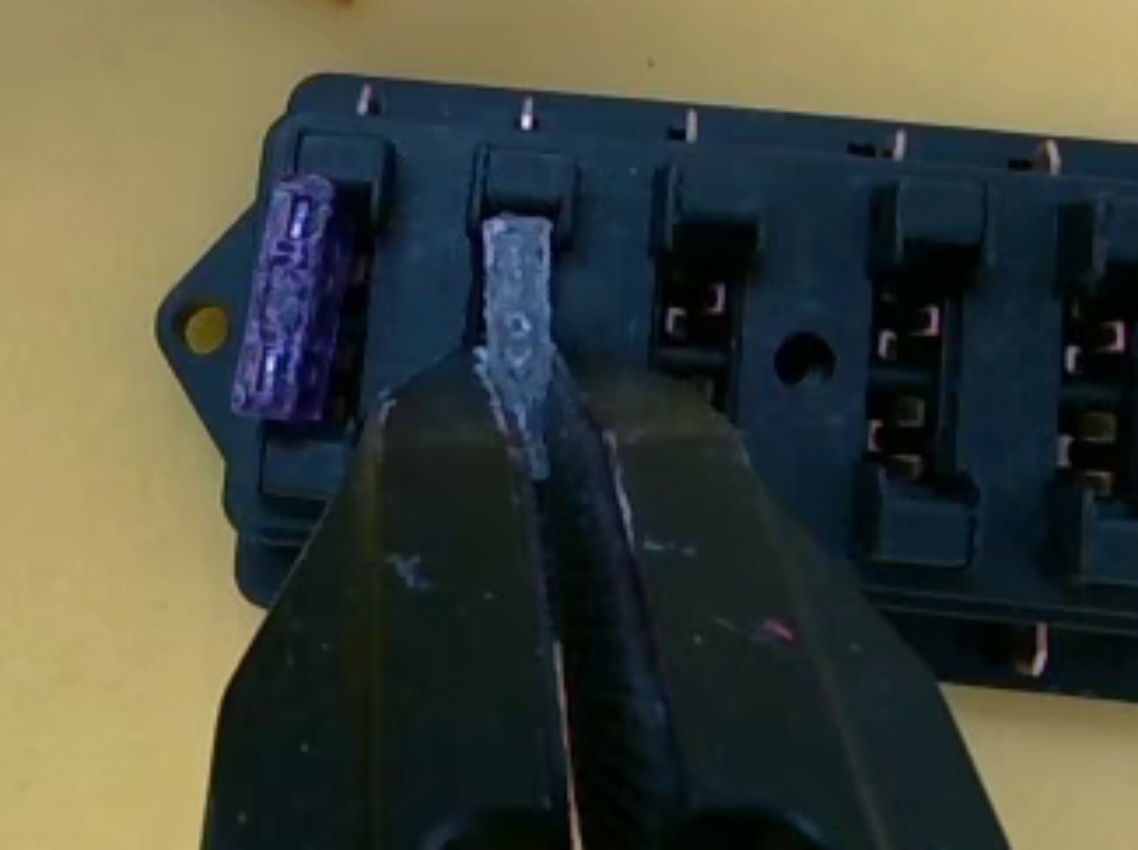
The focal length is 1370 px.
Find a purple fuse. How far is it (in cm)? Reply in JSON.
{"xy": [302, 271], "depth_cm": 11.8}
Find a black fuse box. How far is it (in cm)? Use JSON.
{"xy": [1059, 383], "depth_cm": 11.6}
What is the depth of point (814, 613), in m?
0.07
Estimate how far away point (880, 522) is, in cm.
11.0
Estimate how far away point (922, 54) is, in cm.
13.3
